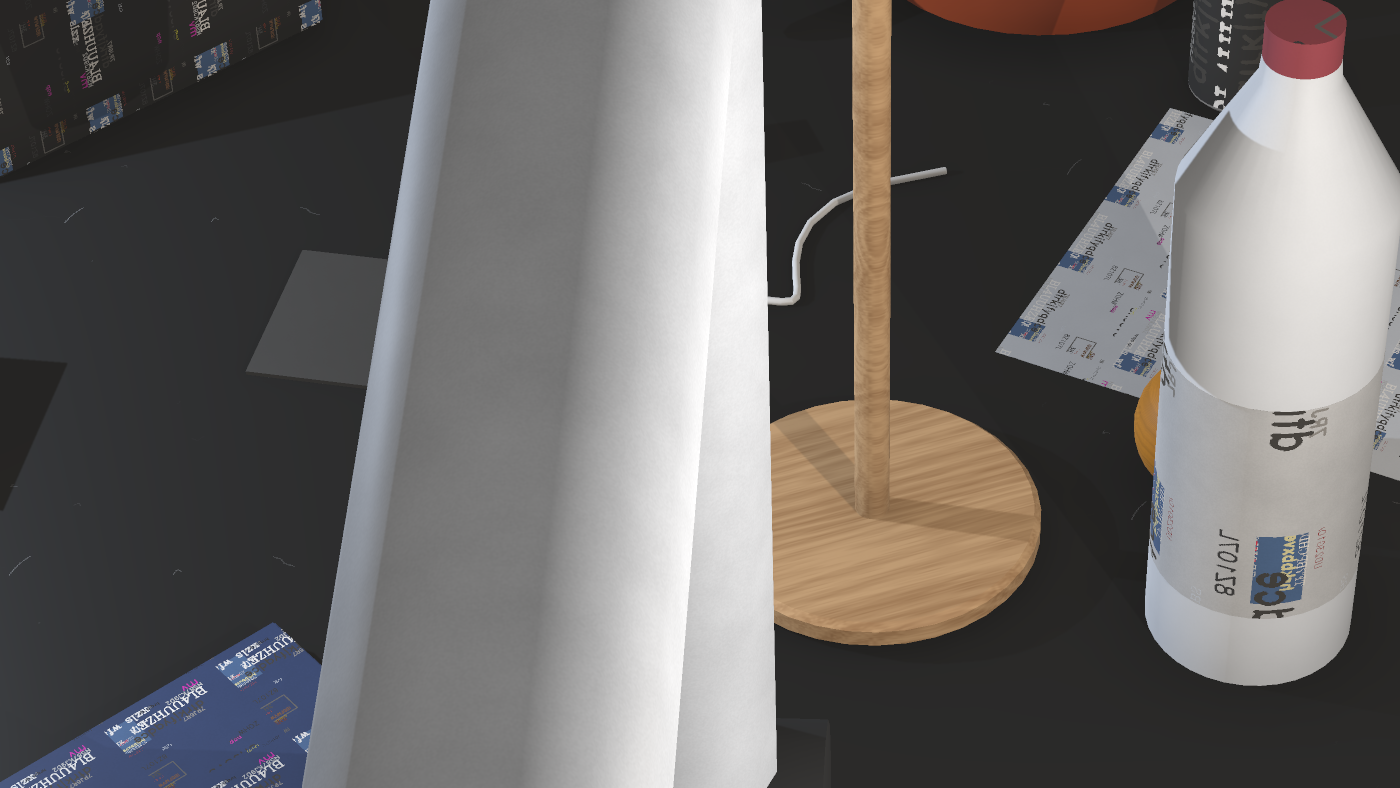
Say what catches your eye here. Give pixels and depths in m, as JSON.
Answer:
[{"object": "bottle", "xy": [1272, 365], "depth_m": 1.368}]

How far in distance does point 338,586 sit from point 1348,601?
834 mm

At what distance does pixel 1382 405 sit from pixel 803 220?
0.300 m

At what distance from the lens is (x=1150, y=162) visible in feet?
5.756

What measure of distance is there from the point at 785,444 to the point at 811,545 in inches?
2.62

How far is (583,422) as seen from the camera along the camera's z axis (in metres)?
0.733

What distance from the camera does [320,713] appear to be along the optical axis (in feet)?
2.311

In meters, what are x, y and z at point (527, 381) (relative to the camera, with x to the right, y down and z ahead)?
(-0.036, -0.003, 0.737)

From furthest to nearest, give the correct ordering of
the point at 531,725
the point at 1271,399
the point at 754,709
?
the point at 1271,399 → the point at 754,709 → the point at 531,725

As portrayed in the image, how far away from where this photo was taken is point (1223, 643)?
58.02 inches

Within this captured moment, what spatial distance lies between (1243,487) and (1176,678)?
0.376ft

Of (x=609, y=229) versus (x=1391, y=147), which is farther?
(x=1391, y=147)

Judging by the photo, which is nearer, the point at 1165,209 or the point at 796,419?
the point at 796,419

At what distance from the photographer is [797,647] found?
1.512 meters

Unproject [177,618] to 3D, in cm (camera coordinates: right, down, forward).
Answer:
(-22.8, 9.8, 153.7)

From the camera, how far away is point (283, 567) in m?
1.559

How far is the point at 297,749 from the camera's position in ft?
4.794

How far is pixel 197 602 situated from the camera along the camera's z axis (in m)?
1.544
